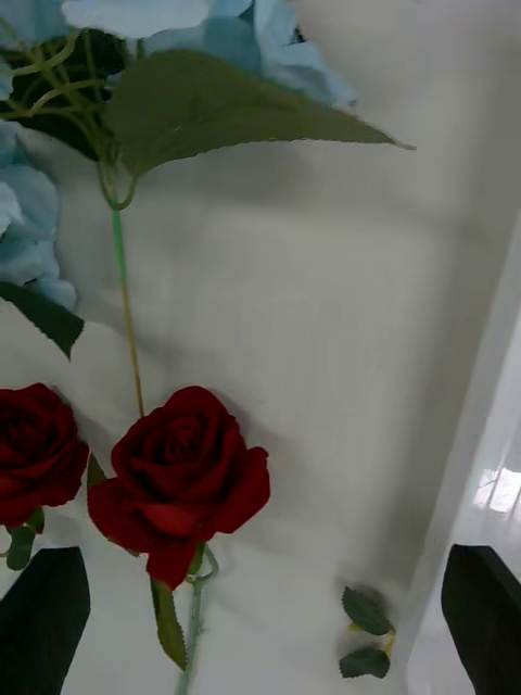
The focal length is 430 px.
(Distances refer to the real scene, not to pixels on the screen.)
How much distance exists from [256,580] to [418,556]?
0.11 metres

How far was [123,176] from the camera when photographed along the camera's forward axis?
225 mm

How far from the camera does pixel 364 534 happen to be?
0.26m

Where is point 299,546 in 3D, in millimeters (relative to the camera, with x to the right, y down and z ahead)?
(28, 127, 272)

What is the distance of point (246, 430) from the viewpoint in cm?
25.5

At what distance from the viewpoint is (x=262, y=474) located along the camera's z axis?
0.744 feet

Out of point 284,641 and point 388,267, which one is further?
point 284,641

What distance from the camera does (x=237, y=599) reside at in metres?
0.30

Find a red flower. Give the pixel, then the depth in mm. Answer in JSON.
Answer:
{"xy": [180, 484], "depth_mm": 212}

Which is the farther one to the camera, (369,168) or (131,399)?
(131,399)

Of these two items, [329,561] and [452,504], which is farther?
[329,561]

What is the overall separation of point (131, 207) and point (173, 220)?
0.03 m

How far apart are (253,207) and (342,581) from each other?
23.5cm

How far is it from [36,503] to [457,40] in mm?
306

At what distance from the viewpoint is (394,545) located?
0.831 feet

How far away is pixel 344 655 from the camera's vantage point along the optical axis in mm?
293

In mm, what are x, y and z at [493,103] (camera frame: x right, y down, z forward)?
(98, -101, 173)

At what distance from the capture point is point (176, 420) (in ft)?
0.77
